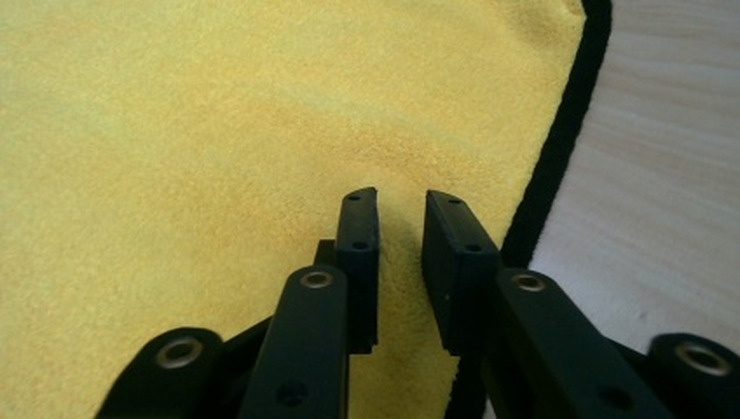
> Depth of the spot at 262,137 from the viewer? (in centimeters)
approximately 13.4 cm
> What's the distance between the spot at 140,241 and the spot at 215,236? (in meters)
approximately 0.021 m
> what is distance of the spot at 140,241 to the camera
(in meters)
approximately 0.105 m
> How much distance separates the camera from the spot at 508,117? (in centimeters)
approximately 14.3 cm
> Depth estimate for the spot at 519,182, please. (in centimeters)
approximately 12.9 cm
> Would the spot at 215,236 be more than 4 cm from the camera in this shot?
yep
